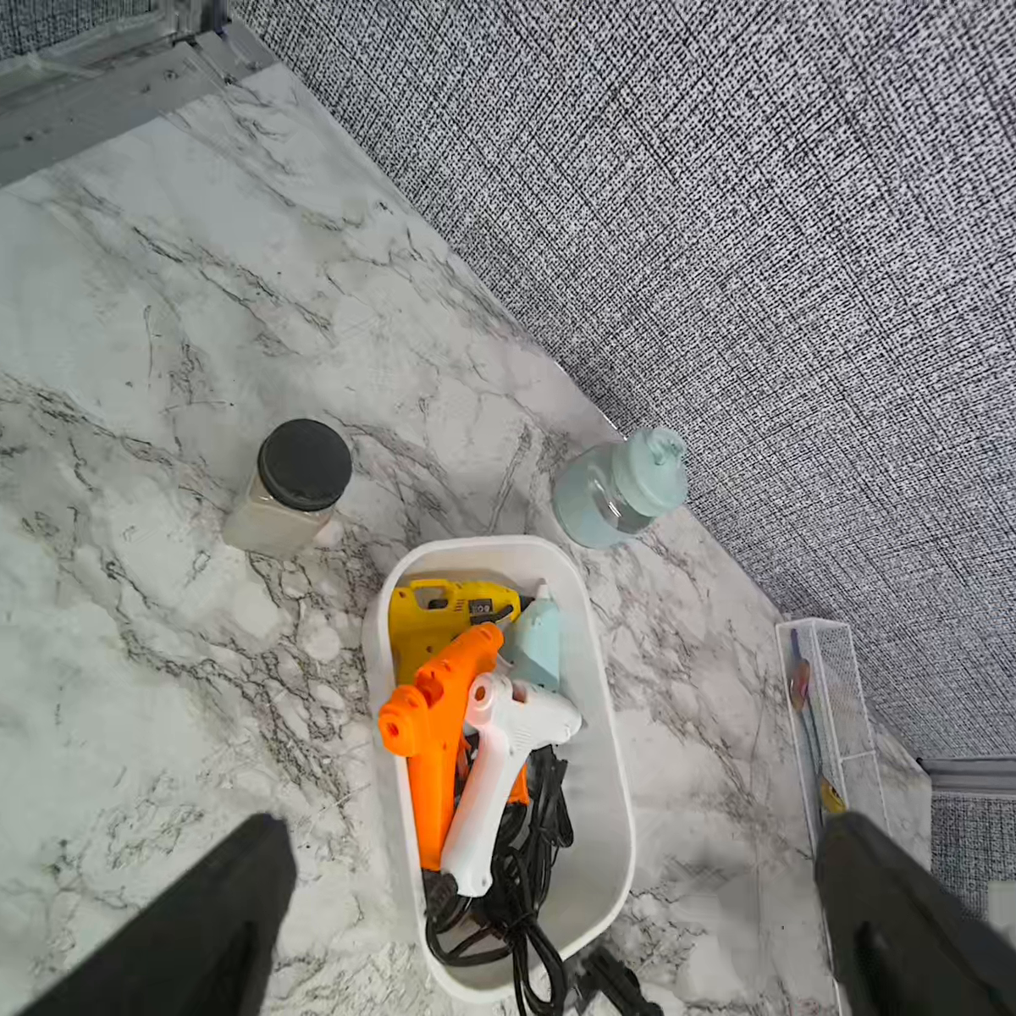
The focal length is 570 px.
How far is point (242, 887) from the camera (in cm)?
8.4
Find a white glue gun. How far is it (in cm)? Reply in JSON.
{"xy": [524, 717], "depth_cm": 34.3}
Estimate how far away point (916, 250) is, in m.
0.427
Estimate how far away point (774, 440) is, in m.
0.571
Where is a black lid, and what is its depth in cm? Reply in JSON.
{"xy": [304, 460], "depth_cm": 28.4}
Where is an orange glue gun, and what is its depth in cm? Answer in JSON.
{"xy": [422, 714], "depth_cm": 29.8}
